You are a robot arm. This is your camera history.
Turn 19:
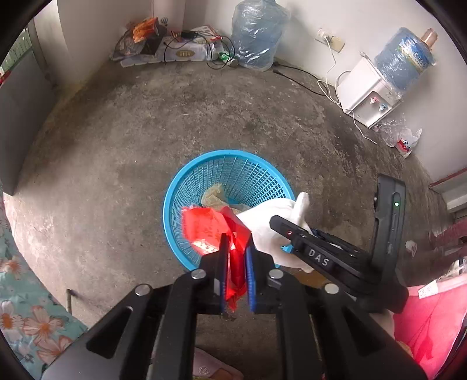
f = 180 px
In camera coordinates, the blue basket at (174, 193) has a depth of 0.306 m.
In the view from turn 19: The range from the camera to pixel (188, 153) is 0.562 m.
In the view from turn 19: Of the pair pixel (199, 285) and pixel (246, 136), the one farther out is pixel (246, 136).
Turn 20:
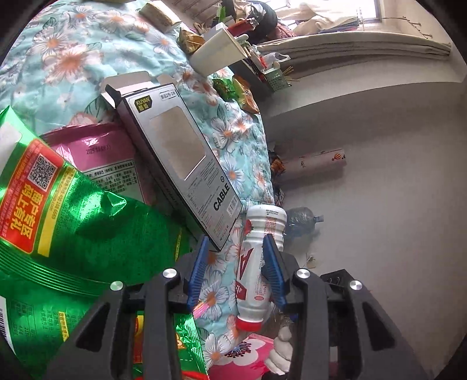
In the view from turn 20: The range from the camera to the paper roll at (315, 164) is 1.439 m.
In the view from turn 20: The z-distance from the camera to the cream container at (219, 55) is 0.223 m.
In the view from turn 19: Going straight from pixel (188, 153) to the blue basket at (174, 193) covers 0.293 m.
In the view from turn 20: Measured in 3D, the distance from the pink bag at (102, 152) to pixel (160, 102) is 0.071 m.
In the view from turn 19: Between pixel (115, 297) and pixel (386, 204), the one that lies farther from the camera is pixel (115, 297).
